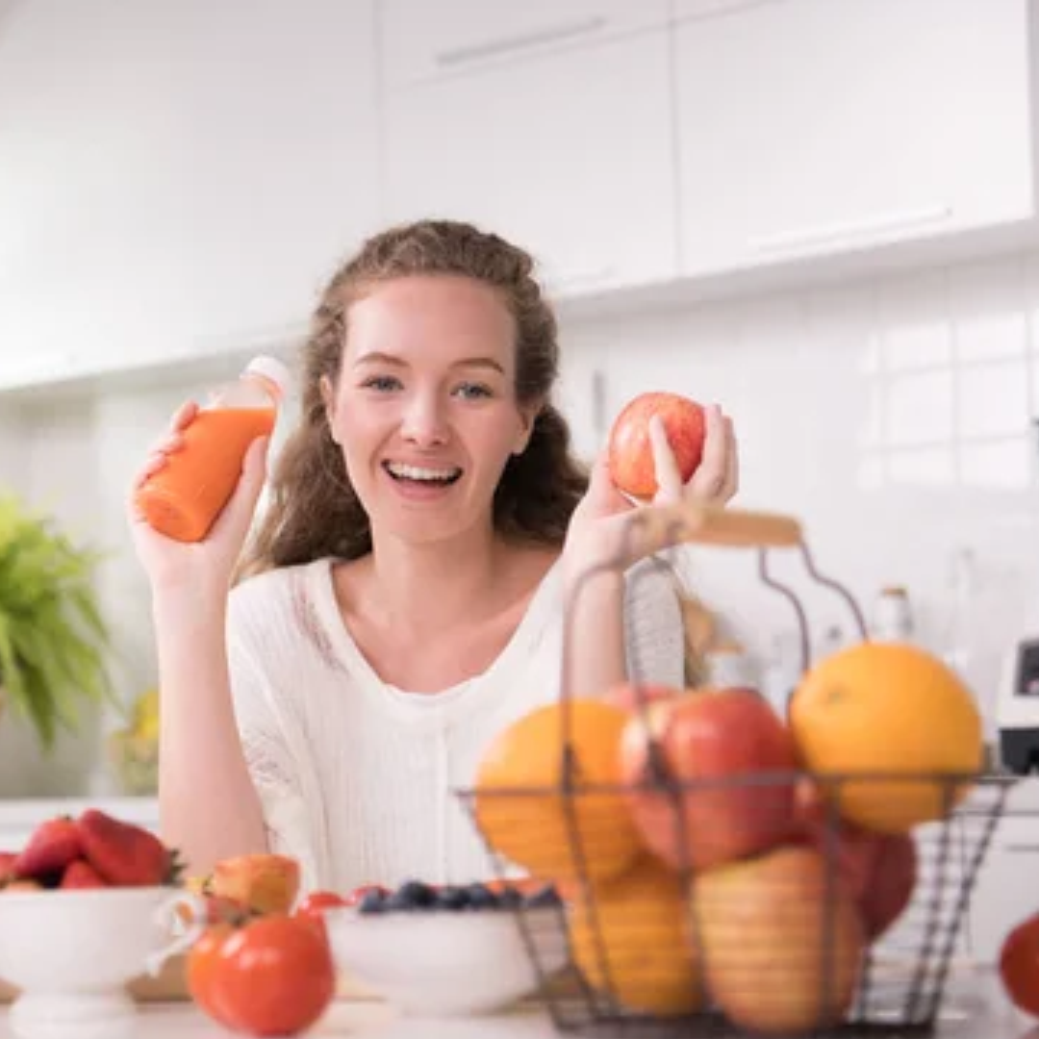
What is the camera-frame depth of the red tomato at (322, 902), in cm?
134.3
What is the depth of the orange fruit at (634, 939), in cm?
105.8
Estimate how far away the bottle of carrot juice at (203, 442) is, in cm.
188.0
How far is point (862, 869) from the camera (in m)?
1.018
